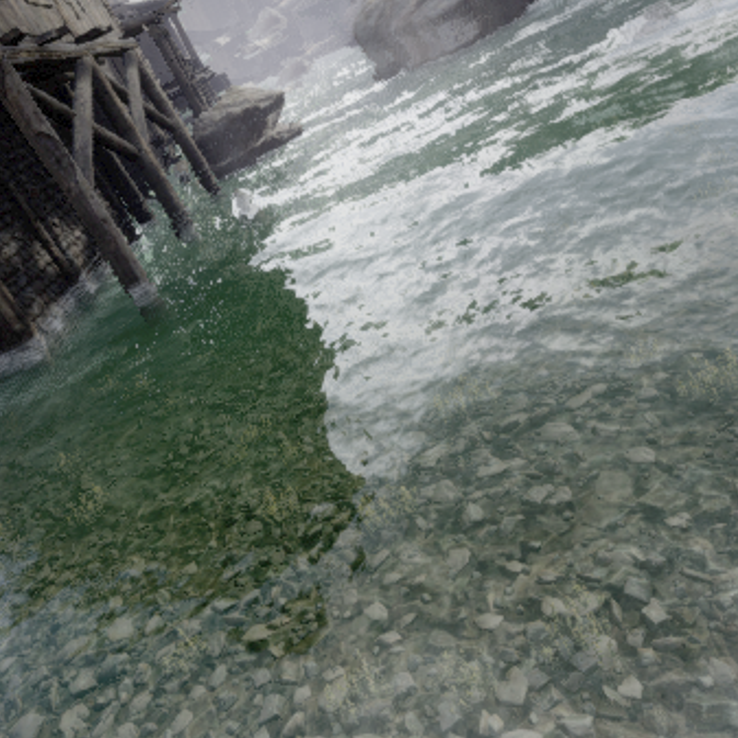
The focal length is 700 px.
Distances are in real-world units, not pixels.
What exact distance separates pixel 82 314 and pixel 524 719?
41.8ft

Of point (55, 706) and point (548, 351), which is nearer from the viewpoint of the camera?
point (55, 706)

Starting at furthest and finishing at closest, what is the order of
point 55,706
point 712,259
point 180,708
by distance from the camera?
point 712,259
point 55,706
point 180,708

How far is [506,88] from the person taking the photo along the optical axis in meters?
15.8

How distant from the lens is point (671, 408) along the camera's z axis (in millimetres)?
4989

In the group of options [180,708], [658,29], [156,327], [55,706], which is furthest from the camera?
[658,29]

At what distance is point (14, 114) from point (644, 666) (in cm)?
1136

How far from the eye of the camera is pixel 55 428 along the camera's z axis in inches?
360

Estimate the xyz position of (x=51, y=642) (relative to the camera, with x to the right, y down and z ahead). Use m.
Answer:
(-2.51, 2.16, 5.23)

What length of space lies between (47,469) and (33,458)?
0.58 m

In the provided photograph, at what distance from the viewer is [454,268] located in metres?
8.66

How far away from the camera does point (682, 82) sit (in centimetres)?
1090

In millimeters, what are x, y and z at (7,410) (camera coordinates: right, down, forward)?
(-5485, 641, 10124)

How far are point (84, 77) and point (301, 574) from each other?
12.7m

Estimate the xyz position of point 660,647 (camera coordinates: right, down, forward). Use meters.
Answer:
(1.40, 1.36, 3.50)

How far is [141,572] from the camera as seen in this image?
5.61 metres

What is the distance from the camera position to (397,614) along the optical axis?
14.0 feet

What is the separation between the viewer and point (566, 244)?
7964mm

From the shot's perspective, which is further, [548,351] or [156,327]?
[156,327]

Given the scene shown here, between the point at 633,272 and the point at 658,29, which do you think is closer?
the point at 633,272

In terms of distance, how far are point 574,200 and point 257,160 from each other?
593 inches

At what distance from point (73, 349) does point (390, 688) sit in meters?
10.2

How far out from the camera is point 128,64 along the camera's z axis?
59.1 feet
